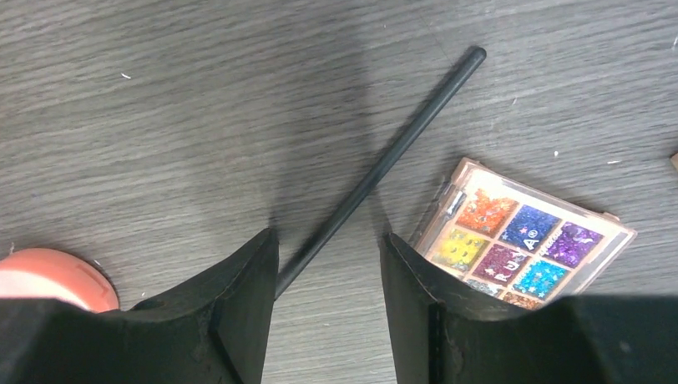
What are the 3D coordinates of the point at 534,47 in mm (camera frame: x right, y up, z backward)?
(62, 46, -115)

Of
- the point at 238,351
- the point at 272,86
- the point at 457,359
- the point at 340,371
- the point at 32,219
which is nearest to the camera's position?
the point at 457,359

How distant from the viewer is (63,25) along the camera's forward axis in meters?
0.115

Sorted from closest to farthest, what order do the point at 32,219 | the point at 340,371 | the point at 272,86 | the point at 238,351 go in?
the point at 238,351 < the point at 272,86 < the point at 32,219 < the point at 340,371

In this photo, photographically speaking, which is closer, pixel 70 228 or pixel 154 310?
pixel 154 310

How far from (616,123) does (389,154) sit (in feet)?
0.259

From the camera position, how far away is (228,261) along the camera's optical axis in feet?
0.351

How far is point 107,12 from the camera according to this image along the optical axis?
11.3 cm

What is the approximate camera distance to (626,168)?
0.436 feet

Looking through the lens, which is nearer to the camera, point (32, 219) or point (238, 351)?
point (238, 351)

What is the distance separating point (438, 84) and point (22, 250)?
18.5cm

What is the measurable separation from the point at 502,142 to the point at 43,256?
0.190m

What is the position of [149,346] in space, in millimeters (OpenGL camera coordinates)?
(-26, -21, -48)

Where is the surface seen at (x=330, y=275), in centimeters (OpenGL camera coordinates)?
(-0.4, -3.7, -16.0)

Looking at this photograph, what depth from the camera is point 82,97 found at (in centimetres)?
12.5

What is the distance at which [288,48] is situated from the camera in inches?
4.60

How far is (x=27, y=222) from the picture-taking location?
0.493ft

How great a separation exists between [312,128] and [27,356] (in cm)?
10.6

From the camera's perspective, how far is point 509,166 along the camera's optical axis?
0.133 meters

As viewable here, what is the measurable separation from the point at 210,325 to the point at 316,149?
0.078m

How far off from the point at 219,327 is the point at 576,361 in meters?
0.061

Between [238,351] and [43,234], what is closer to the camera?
[238,351]

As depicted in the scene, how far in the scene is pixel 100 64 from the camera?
12.0 cm
